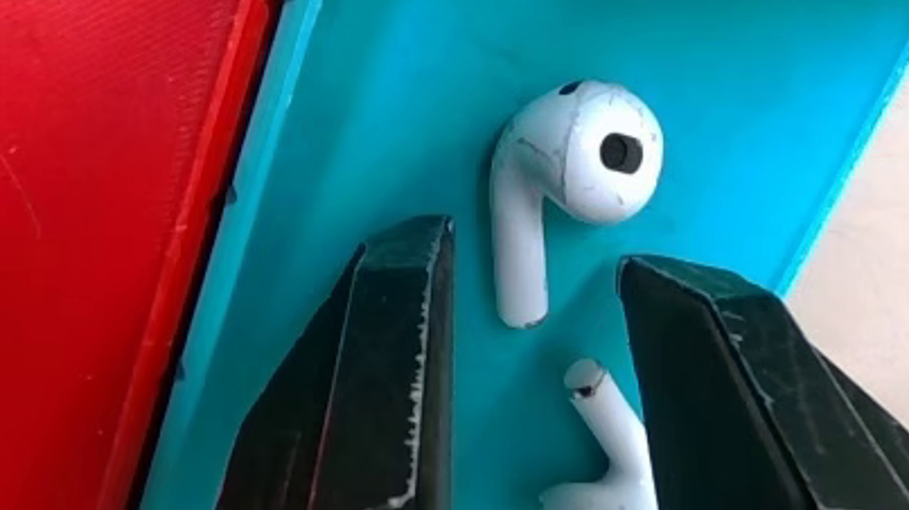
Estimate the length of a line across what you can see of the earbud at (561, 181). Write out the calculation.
Real size ≈ 2.4 cm
Opposite edges: (495, 256), (636, 98)
Size in the image = √((636 − 495)² + (256 − 98)²) = 212 px
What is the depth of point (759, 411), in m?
0.069
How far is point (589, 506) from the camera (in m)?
0.113
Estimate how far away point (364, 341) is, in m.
0.072
